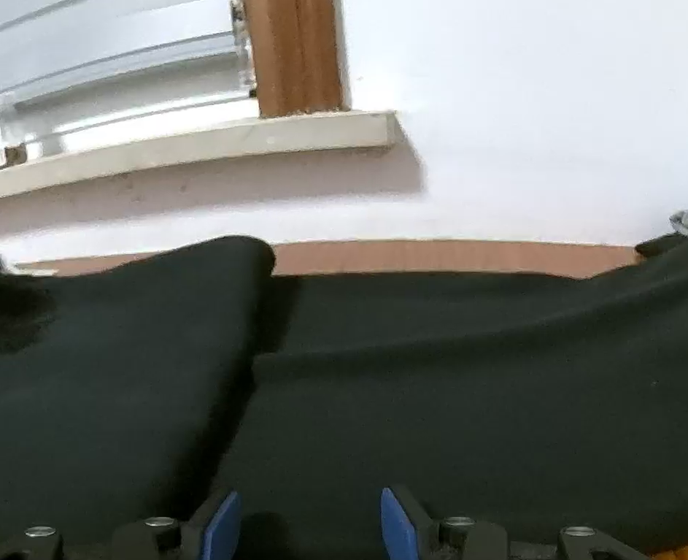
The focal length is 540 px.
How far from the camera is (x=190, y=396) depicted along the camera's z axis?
0.21m

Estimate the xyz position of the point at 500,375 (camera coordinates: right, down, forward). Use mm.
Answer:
(72, 42, 240)

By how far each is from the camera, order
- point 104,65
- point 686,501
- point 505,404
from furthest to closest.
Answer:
1. point 104,65
2. point 505,404
3. point 686,501

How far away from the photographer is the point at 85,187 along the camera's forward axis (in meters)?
0.53

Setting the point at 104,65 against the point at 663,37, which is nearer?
the point at 663,37

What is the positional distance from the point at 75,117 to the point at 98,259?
0.21 meters

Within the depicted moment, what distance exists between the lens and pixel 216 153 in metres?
0.47

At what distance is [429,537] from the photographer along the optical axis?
0.310ft

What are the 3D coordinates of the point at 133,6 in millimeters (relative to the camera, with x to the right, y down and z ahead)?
(-231, -326, 540)

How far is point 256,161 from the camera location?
51.0 cm

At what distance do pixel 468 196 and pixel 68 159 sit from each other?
15.18 inches

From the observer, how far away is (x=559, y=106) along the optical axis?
0.46 meters

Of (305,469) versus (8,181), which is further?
(8,181)

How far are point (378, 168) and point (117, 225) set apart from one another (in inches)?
10.84

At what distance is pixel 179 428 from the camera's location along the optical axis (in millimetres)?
188

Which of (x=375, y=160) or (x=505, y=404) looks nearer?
(x=505, y=404)

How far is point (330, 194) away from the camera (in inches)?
20.19

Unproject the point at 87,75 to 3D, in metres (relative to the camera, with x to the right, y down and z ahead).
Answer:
(-0.293, -0.253, 0.561)

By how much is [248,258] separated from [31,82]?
18.63 inches

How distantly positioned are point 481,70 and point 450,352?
320 mm

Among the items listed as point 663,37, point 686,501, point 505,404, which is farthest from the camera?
point 663,37

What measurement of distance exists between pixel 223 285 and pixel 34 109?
0.48 meters

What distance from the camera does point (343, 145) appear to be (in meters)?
0.46
